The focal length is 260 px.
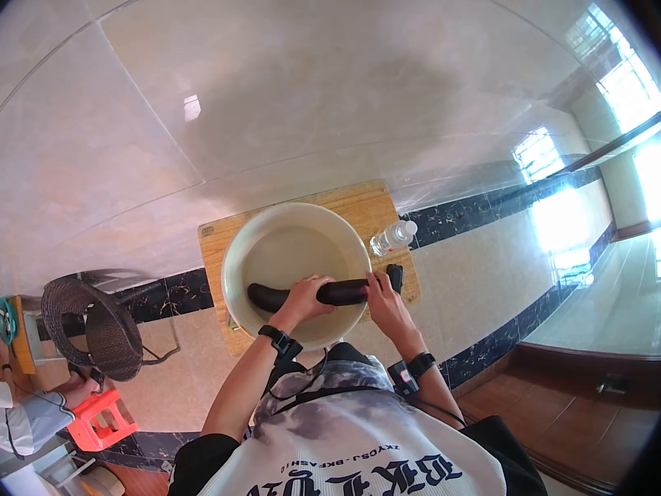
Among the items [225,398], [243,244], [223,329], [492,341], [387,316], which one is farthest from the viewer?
[492,341]

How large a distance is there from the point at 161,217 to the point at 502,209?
2450 millimetres

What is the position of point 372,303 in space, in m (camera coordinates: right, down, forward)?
(0.089, 0.115, 0.520)

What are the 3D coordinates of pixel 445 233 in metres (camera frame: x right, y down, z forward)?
(0.832, -0.106, 1.711)

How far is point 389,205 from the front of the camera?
0.801 m

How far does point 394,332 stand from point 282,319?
0.225m

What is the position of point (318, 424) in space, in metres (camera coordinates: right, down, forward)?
(-0.014, 0.266, 0.319)

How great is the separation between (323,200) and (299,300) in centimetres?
35.6

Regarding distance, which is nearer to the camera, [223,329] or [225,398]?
[225,398]

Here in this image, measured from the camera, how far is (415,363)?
1.437ft

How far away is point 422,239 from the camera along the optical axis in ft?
5.486

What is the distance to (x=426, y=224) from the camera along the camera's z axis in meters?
1.703

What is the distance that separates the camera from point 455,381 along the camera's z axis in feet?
5.253

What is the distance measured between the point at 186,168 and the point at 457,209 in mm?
1922

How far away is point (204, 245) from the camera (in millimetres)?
687

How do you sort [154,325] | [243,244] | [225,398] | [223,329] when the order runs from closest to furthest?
[225,398] < [243,244] < [223,329] < [154,325]

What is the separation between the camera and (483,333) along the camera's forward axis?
166.9 cm

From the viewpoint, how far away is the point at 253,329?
0.557 m

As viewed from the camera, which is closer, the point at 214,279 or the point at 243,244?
the point at 243,244

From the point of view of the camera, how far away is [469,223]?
1.814 meters

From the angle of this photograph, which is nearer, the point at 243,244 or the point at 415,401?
the point at 415,401

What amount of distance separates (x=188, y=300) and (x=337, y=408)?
1347 mm

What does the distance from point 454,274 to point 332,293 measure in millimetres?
1408
